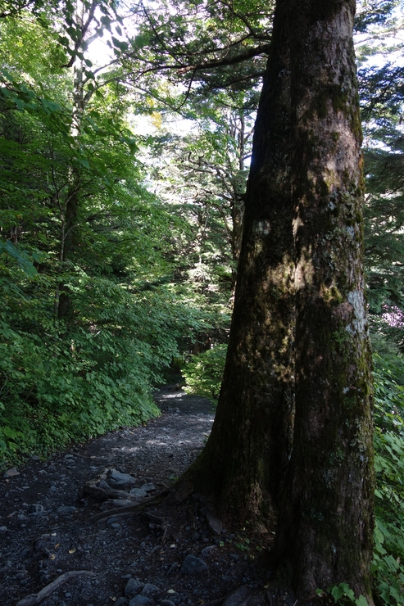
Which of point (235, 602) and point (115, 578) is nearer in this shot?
point (235, 602)

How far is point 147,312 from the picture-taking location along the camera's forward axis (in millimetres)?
7445

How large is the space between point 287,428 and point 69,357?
435 cm

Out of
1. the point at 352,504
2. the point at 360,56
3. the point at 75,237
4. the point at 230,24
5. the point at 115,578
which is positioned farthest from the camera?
the point at 360,56

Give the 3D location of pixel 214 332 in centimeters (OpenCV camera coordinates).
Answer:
(54, 128, 1602)

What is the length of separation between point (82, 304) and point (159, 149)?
763 centimetres

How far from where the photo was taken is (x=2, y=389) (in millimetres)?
5004

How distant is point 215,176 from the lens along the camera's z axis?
39.7 feet

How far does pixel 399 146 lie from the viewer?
24.7ft

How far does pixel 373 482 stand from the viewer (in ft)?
7.25

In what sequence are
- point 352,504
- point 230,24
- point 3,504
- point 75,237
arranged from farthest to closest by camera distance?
point 75,237 > point 230,24 > point 3,504 > point 352,504

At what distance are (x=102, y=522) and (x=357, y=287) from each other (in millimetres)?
2980

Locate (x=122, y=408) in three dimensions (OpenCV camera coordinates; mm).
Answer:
(-1791, 2373, 8203)

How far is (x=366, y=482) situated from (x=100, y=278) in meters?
5.49

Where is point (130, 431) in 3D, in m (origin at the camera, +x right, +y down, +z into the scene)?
(-1.53, 2.75, 7.80)

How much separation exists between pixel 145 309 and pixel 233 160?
7.22 m

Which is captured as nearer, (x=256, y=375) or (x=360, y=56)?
(x=256, y=375)

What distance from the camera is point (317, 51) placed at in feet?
7.98

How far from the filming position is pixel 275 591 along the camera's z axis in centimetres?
217

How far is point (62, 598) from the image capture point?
2.38 m

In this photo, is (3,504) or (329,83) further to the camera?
(3,504)

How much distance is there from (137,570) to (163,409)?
9059 mm

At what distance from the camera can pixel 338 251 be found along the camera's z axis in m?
2.25
